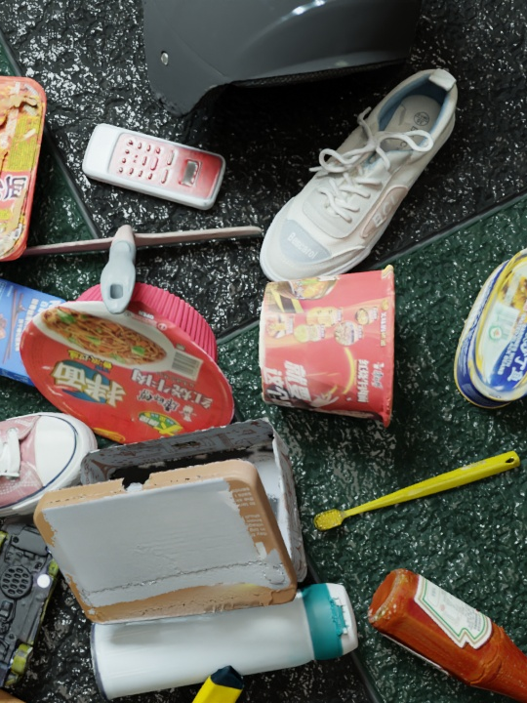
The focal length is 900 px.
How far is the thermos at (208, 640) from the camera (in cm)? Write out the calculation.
Opposite edges: (92, 665), (355, 616)
True size across the line of sight ≈ 23.0 cm
Size in the image = √((355 − 92)² + (665 − 616)²) = 268 px
Depth = focal length × true size ÷ size in the image = 900 × 23.0 ÷ 268 = 77.2 cm
